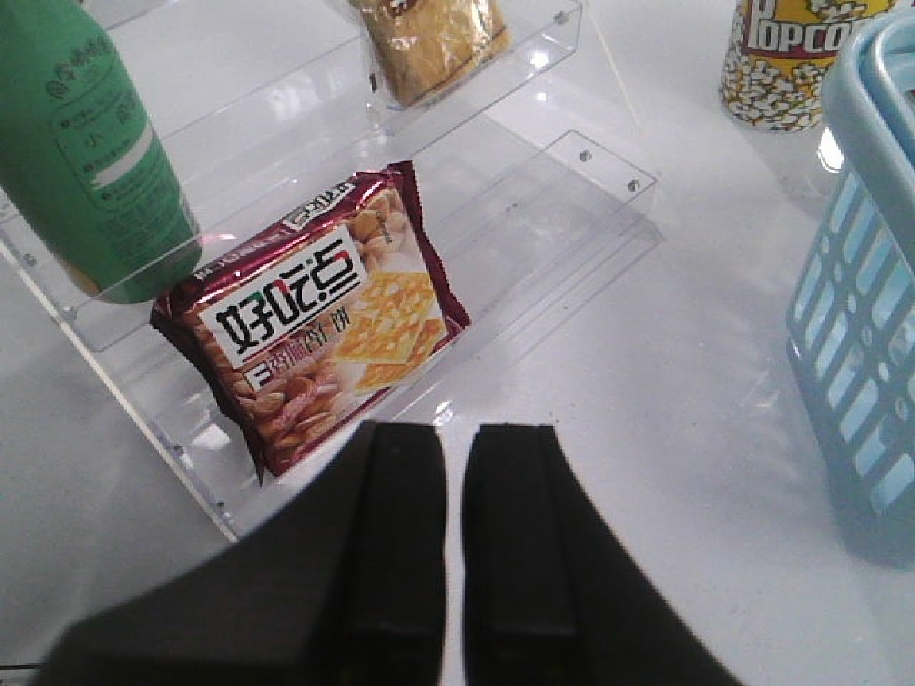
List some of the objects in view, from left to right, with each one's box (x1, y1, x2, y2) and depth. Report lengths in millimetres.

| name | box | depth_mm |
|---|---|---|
| green bottle | [0, 0, 200, 303] | 279 |
| clear acrylic tray | [0, 0, 661, 539] | 508 |
| red snack package | [152, 161, 469, 476] | 354 |
| brown snack package | [350, 0, 510, 107] | 389 |
| yellow popcorn can | [719, 0, 896, 133] | 501 |
| blue plastic basket | [788, 13, 915, 557] | 342 |

